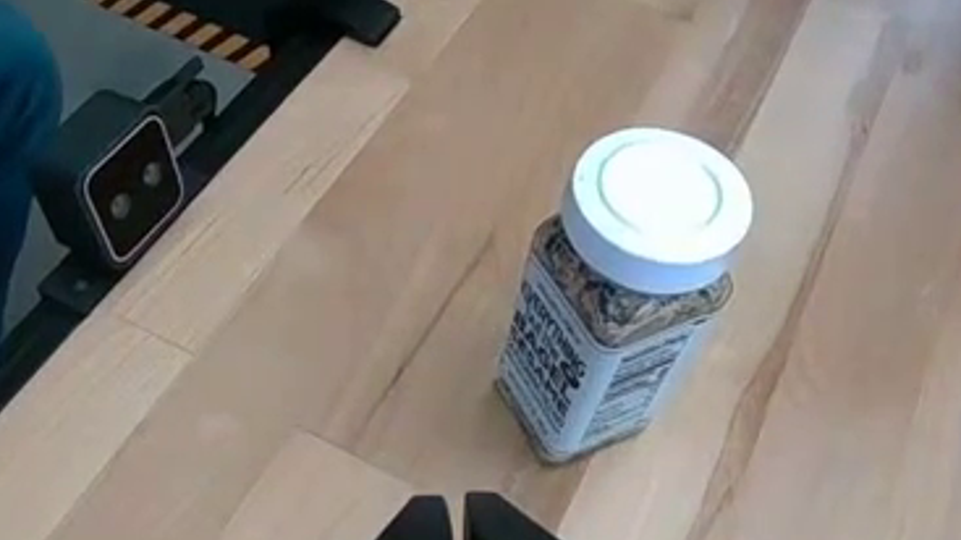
Is the strip of image to the left of the lid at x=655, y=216 wider than the strip to its right?
A. yes
B. no
Answer: A
Would turning the camera left swing it toward or away from the lid?
A. toward
B. away from
Answer: B
